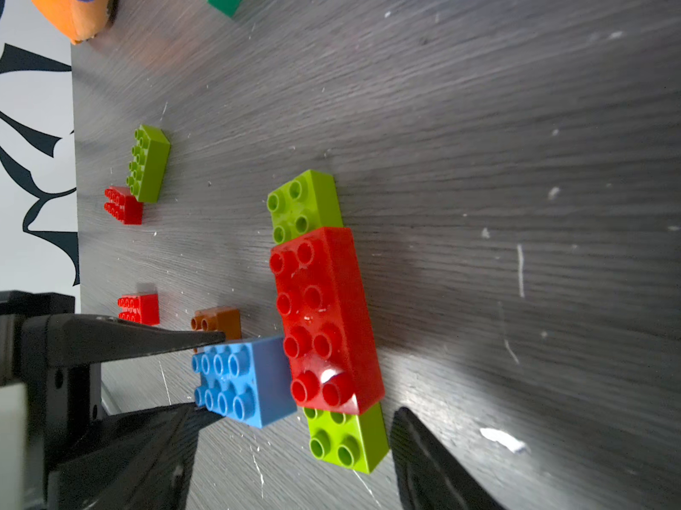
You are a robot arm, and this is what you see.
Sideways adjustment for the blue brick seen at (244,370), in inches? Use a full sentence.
The side offset from the fingertips to the blue brick seen at (244,370) works out to 1.0 in to the left.
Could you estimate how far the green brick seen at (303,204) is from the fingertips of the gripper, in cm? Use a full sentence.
From the end effector fingertips to the green brick seen at (303,204) it is 8.2 cm.
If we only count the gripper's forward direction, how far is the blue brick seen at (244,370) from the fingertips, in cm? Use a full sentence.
Along the gripper's pointing direction, the blue brick seen at (244,370) lies ahead of the fingertips by 2.9 cm.
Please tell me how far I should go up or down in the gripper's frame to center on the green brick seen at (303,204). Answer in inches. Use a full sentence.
The gripper's vertical error to the green brick seen at (303,204), expressed in its own frame, is 1.9 in up.
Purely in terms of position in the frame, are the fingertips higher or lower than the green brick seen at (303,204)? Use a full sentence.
In the frame, the fingertips appear lower than the green brick seen at (303,204).
